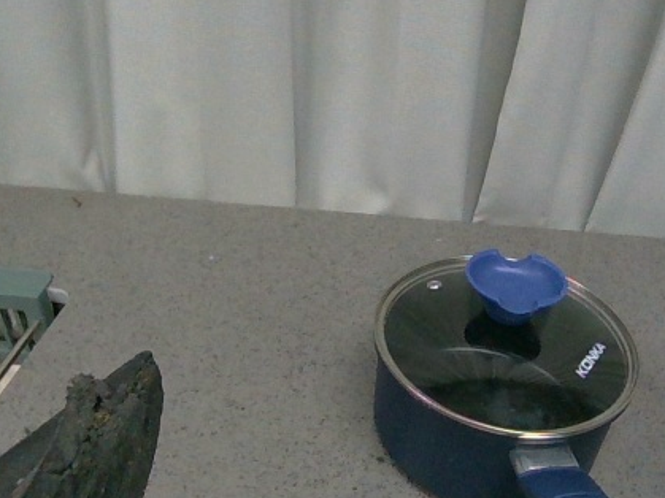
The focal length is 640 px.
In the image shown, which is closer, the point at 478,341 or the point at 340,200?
the point at 478,341

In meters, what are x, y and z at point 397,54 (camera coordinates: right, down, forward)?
(0.063, -0.186, 0.607)

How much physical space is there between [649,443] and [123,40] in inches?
23.42

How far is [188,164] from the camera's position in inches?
27.86

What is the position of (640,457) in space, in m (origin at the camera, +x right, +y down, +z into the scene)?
(0.220, 0.149, 0.438)

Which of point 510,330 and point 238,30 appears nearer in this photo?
point 510,330

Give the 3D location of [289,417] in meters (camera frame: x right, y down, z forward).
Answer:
(-0.030, 0.122, 0.457)

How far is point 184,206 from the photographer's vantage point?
71.5cm

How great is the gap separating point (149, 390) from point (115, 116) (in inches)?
25.71

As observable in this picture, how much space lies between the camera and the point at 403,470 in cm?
41.0

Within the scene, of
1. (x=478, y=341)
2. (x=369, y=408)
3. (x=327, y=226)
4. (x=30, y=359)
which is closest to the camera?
(x=478, y=341)

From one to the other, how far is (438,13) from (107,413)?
563 mm

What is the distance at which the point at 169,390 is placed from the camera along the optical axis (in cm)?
47.8

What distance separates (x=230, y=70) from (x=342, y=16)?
0.122 m

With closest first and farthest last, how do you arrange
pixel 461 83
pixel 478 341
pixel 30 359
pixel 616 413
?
1. pixel 616 413
2. pixel 478 341
3. pixel 30 359
4. pixel 461 83

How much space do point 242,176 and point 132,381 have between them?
0.628 meters

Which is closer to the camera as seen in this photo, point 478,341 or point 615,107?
point 478,341

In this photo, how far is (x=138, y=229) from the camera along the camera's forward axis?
2.203 feet

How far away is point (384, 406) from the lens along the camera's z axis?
16.08 inches

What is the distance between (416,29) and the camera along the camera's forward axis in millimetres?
589

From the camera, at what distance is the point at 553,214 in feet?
2.298

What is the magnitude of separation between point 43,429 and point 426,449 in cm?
32.9

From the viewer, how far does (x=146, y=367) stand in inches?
3.65
